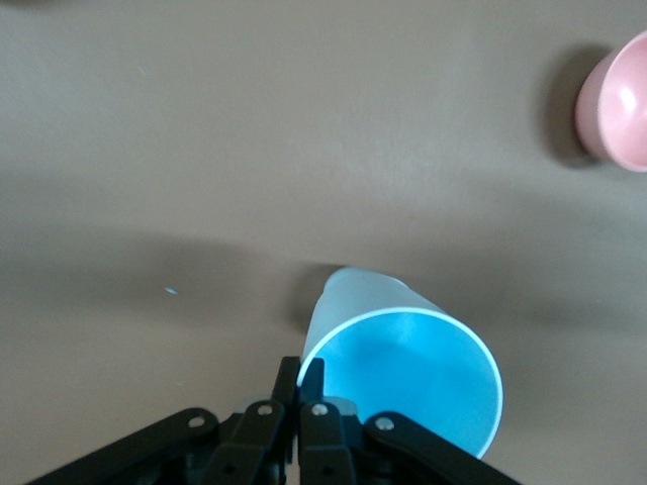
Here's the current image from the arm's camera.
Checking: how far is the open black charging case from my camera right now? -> I don't see the open black charging case anywhere in the frame.
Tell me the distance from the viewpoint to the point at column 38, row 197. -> Approx. 326 mm
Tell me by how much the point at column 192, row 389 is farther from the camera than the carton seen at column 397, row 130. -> I'd need a view that shows the carton, and this one doesn't.
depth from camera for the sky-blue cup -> Approx. 215 mm
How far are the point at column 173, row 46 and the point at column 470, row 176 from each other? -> Approx. 310 mm
